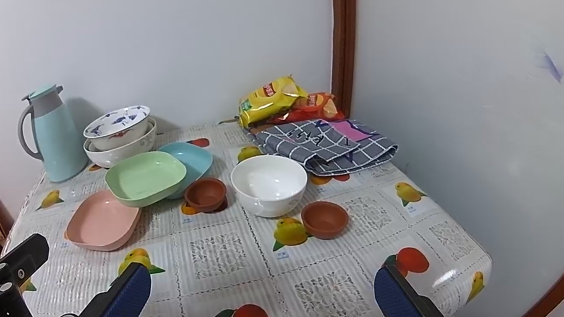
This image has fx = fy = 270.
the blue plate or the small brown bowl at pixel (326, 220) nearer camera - The small brown bowl.
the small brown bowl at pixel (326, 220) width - 0.070 m.
